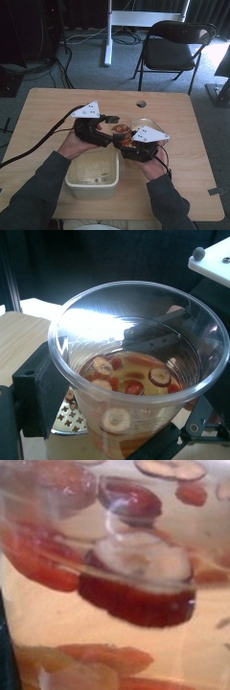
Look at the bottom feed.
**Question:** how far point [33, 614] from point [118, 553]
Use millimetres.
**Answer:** 20 mm

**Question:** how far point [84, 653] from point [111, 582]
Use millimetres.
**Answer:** 15 mm

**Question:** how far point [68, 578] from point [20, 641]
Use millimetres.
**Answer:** 19 mm

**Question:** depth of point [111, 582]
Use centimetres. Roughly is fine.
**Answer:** 6 cm

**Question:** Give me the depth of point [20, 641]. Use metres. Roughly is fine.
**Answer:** 0.07 m

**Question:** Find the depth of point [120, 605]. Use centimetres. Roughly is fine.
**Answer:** 6 cm

